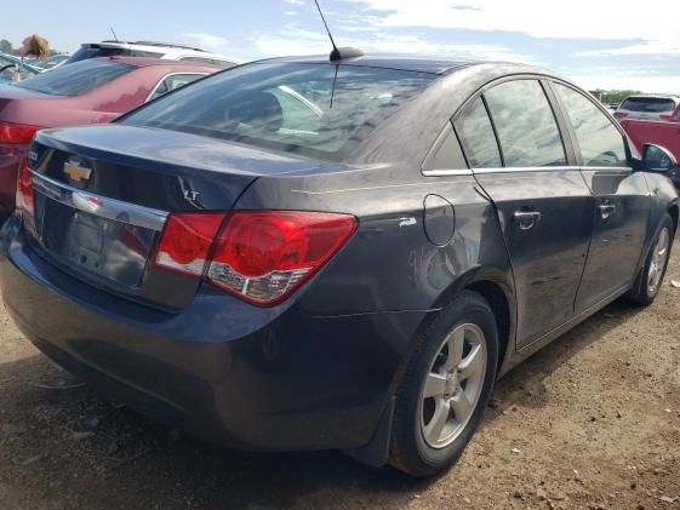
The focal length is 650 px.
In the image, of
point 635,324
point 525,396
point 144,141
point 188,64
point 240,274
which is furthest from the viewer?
point 188,64

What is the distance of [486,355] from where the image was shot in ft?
8.91

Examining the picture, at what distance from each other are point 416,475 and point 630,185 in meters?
2.38

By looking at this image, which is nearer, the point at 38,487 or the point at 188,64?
the point at 38,487

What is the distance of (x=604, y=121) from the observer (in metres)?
3.92

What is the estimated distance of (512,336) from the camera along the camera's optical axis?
286 cm

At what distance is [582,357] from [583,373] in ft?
0.78

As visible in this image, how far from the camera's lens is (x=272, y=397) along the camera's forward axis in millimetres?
1932

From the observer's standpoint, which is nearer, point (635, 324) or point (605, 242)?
point (605, 242)

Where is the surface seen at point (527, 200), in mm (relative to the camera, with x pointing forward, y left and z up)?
(2780, -805, 234)

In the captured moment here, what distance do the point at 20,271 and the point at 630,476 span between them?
2563 mm

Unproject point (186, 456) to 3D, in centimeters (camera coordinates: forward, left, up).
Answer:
(260, 61, -80)

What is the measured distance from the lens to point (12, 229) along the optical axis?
2.66 metres

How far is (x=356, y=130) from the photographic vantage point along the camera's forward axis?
7.80 ft

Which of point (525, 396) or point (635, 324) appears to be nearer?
point (525, 396)

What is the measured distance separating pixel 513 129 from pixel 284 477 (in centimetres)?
181

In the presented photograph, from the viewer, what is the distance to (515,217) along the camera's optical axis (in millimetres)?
2682

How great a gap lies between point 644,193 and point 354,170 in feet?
8.77

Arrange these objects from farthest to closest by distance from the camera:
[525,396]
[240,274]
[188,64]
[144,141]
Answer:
[188,64]
[525,396]
[144,141]
[240,274]

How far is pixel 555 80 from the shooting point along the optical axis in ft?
11.4

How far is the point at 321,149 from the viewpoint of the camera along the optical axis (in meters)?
2.29

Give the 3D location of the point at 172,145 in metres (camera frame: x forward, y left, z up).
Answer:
(2.25, 0.58, 0.38)

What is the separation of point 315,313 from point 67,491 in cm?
122
